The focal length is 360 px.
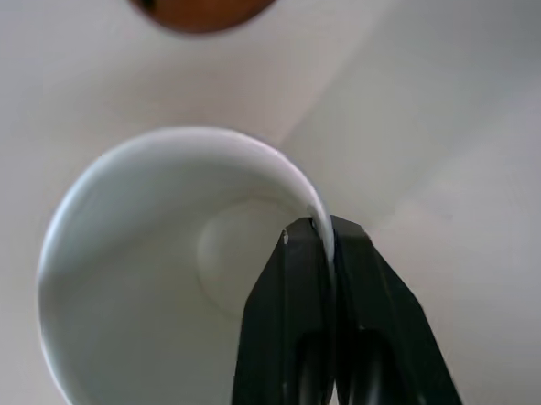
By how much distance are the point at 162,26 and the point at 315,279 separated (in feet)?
0.606

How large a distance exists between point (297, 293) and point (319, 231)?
1.9cm

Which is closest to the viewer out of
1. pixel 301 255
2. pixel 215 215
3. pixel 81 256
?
pixel 301 255

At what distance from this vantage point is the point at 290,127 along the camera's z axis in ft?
0.593

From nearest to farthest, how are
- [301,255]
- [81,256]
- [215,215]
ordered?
[301,255]
[81,256]
[215,215]

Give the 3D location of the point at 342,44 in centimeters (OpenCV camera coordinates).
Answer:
(3.6, -7.8, 17.6)

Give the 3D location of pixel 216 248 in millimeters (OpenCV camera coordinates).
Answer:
(-23, 19, 154)

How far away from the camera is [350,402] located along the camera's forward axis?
0.066 metres

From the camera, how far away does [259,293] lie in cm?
6.6

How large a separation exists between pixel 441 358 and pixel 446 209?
11.9 centimetres

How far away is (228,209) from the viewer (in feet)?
0.494

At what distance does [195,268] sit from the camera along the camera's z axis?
0.154m

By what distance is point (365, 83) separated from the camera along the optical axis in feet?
0.567

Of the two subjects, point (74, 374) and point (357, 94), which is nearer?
point (74, 374)

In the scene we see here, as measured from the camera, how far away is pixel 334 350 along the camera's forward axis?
6.6 cm

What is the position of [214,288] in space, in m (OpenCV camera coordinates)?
(-0.024, 0.037, 0.155)

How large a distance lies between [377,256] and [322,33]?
0.473 ft

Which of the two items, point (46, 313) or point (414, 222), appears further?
point (414, 222)

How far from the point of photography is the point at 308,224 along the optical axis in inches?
3.29

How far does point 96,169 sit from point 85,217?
14 mm

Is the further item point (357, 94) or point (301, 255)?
point (357, 94)

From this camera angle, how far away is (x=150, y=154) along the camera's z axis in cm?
8.6
